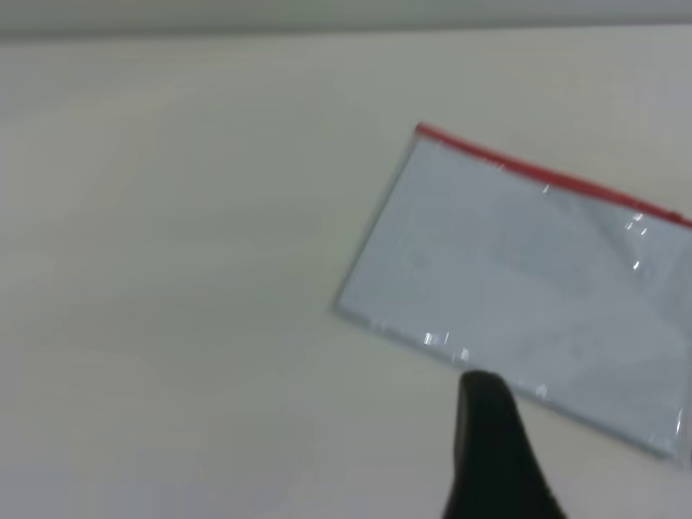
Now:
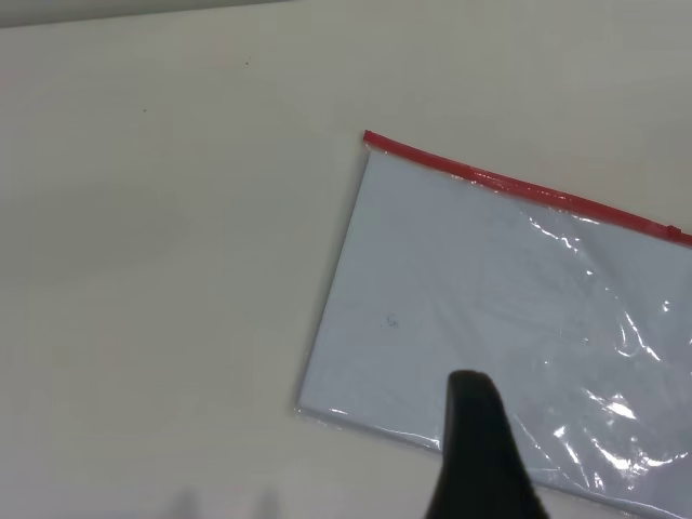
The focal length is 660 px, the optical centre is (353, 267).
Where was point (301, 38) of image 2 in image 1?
[375, 58]
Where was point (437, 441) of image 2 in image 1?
[446, 350]
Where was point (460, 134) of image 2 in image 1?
[495, 132]
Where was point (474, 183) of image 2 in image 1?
[502, 168]
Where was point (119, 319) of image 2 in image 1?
[213, 231]
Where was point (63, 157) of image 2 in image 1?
[190, 123]
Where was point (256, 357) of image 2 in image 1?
[309, 270]
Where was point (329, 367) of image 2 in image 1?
[365, 284]
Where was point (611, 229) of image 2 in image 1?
[619, 211]
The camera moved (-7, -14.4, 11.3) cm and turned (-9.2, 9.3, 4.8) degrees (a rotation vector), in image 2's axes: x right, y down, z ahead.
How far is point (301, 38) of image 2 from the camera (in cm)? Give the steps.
In image 1: (375, 58)
Lens distortion: small
With the camera's turn undone = (375, 58) rotated by (9.2, -9.3, -4.8) degrees = (241, -66)
Parallax in y = -66 - 38 = -104 px
Pixels from centre = -66 - 267 = -333 px
Depth = (focal length * move down - pixels from centre * move ahead) / parallax = (660 * (-14.4) - (-333) * 11.3) / (-104) = (-9504 - (-3762.9)) / (-104) = -5741.1 / (-104) = 55.2 cm
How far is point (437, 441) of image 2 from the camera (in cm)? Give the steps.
In image 1: (446, 350)
Lens distortion: small
With the camera's turn undone = (446, 350) rotated by (9.2, -9.3, -4.8) degrees = (340, 240)
Parallax in y = 240 - 441 = -201 px
Pixels from centre = 240 - 267 = -27 px
Depth = (focal length * move down - pixels from centre * move ahead) / parallax = (660 * (-14.4) - (-27) * 11.3) / (-201) = (-9504 - (-305.1)) / (-201) = -9198.9 / (-201) = 45.8 cm
